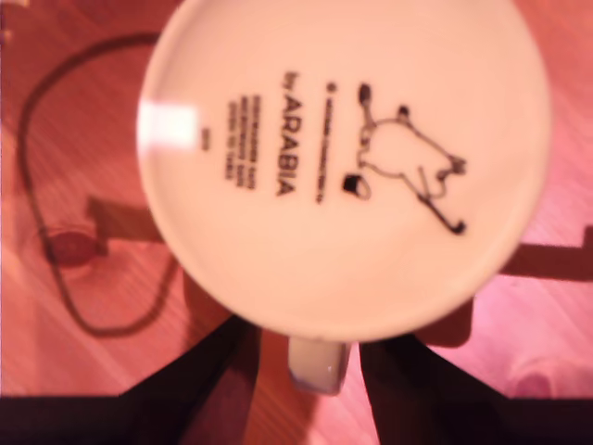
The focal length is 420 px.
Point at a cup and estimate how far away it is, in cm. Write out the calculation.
Position in the image: (343, 155)
Edges: (147, 197), (537, 197)
Apparent span = 537 - 147 = 390 px
True span ~ 6.7 cm
Depth = focal length * true span / apparent span = 420 * 6.7 / 390 = 7.2 cm
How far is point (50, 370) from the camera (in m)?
0.191
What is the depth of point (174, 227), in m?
0.077
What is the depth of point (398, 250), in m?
0.074
